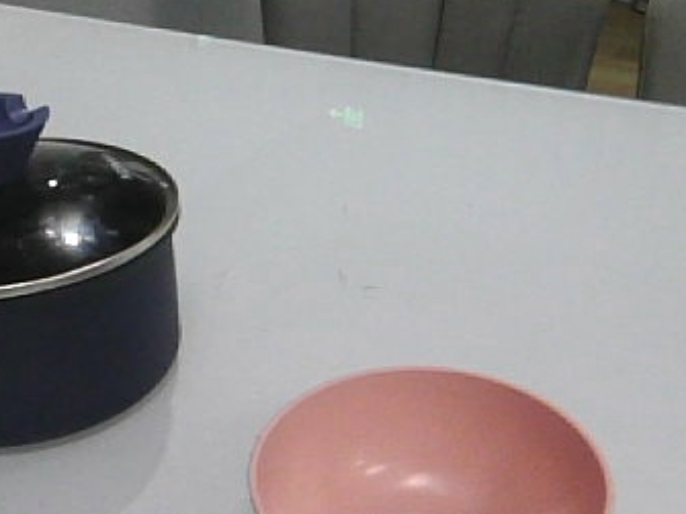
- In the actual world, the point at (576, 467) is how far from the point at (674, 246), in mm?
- approximately 309 millimeters
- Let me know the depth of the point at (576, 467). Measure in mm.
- approximately 386 millimeters
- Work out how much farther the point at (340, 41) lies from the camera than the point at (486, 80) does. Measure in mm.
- approximately 526 millimeters
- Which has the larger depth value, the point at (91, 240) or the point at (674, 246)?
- the point at (674, 246)
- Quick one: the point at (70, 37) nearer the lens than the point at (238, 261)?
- no
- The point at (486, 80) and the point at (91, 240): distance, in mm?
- approximately 552 millimeters
